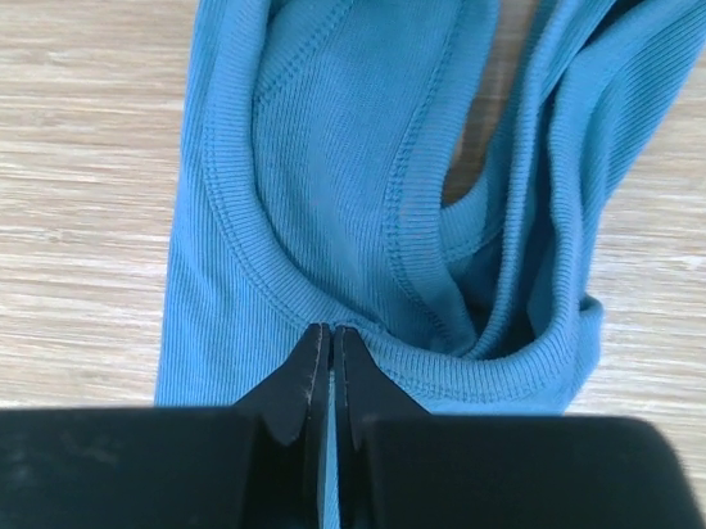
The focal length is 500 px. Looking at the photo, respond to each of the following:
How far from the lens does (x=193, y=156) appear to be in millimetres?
174

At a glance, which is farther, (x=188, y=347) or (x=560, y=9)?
(x=188, y=347)

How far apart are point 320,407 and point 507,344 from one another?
0.10 meters

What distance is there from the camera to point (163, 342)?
0.649 ft

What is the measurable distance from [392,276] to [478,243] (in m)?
0.03

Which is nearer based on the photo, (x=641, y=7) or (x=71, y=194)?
(x=641, y=7)

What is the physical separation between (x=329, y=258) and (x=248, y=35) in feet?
0.25

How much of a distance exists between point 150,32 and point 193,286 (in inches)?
3.68

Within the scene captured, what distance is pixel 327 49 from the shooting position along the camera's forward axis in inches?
6.46

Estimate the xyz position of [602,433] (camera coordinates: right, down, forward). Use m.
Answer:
(0.017, 0.011, 0.034)

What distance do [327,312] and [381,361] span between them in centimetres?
2.9

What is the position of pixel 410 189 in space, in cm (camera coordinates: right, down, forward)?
(1.8, -2.4, 16.1)

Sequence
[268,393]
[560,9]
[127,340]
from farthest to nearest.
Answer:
1. [127,340]
2. [560,9]
3. [268,393]

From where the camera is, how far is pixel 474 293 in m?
0.18

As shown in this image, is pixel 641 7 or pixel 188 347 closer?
pixel 641 7

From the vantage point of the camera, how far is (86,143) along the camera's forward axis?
0.19 m

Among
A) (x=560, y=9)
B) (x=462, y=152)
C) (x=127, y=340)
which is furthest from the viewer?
(x=127, y=340)

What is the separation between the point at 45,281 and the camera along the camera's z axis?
0.20 m

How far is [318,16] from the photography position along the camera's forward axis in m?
0.16

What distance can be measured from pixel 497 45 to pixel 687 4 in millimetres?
54

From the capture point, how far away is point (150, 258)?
0.20 metres

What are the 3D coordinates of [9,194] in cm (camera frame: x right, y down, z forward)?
(-13.8, -2.8, 19.8)

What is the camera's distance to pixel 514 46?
0.17m
